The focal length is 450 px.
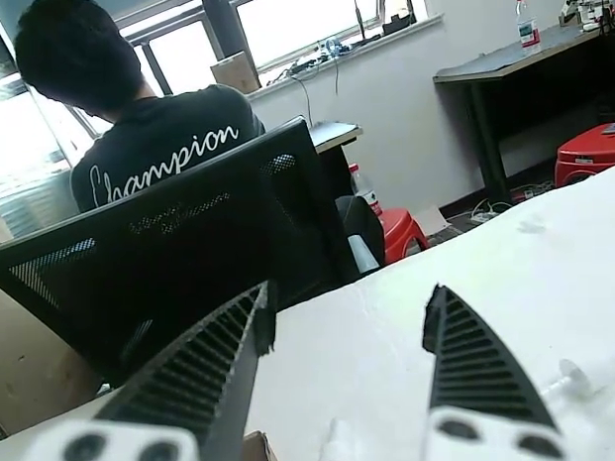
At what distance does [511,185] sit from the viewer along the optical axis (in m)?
2.276

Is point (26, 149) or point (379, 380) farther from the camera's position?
point (26, 149)

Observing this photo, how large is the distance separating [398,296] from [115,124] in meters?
0.678

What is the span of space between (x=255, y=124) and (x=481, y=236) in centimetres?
53.7

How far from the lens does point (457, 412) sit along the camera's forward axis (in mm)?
79

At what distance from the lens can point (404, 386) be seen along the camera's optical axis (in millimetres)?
323

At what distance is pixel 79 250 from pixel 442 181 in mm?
2064

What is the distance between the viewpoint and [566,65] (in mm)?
2100

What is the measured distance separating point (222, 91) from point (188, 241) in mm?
395

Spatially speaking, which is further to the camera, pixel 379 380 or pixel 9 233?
pixel 9 233

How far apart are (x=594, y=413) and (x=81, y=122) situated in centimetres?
240.4

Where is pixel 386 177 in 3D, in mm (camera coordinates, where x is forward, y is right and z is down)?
(2258, 402, -267)

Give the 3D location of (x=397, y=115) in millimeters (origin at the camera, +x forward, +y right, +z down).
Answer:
(2182, 442, -563)

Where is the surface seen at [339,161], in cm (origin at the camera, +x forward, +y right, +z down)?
(176.0, 12.5, -27.4)

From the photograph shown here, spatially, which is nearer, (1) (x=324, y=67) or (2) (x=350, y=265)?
(2) (x=350, y=265)

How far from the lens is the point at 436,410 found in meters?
0.080

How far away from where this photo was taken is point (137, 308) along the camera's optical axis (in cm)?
62.8

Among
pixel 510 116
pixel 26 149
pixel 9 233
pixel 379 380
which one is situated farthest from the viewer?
pixel 510 116

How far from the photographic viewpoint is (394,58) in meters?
2.119

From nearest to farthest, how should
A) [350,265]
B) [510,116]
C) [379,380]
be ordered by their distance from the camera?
[379,380] → [350,265] → [510,116]

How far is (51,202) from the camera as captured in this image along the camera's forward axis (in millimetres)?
1721

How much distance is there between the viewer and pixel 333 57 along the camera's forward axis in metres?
2.095

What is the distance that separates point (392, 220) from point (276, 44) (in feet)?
4.118
